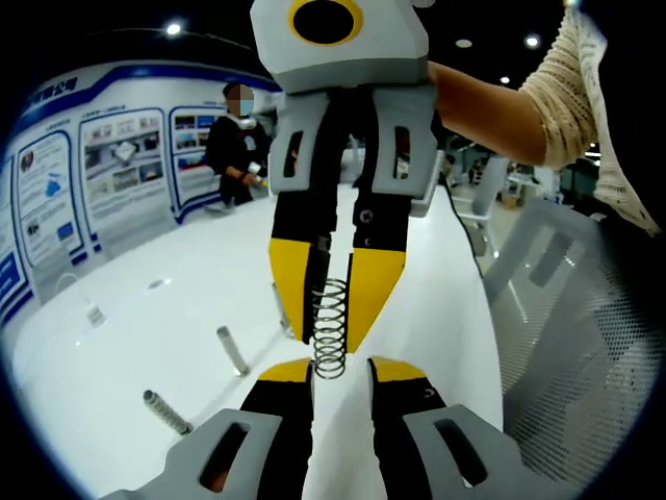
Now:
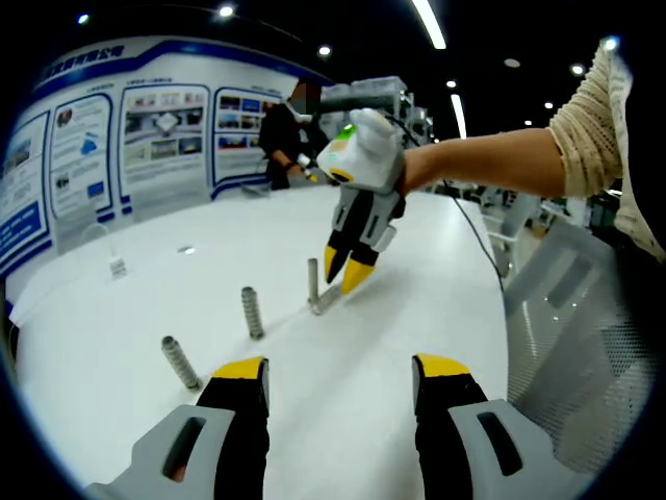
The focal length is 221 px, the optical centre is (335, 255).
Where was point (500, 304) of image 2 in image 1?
[481, 292]
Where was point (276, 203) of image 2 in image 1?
[239, 219]
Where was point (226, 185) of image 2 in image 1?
[190, 207]
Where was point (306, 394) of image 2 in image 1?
hidden
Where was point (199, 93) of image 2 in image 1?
[153, 116]
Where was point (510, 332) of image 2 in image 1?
[497, 319]
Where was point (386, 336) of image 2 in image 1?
[366, 350]
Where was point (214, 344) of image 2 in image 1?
[197, 384]
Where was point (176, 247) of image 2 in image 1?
[147, 284]
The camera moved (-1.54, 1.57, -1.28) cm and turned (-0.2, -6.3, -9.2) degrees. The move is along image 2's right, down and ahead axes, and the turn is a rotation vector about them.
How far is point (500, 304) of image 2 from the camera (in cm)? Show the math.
Same point in image 1: (481, 292)
Lens distortion: too large to triangulate
Depth ≈ 25.8 cm
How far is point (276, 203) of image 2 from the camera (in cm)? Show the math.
Same point in image 1: (239, 219)
Lens distortion: too large to triangulate
Depth ≈ 89.4 cm
